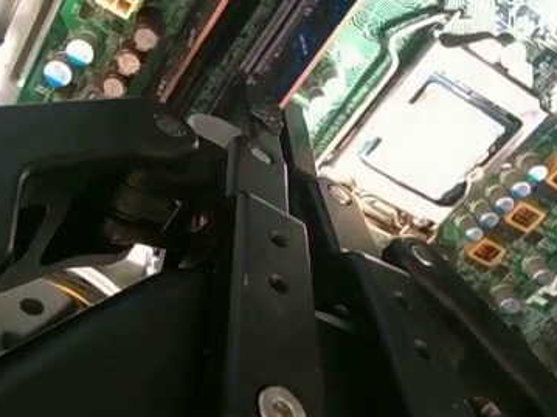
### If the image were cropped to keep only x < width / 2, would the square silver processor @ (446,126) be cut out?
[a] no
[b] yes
b

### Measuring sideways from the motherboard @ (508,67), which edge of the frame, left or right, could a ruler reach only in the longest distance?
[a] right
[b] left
b

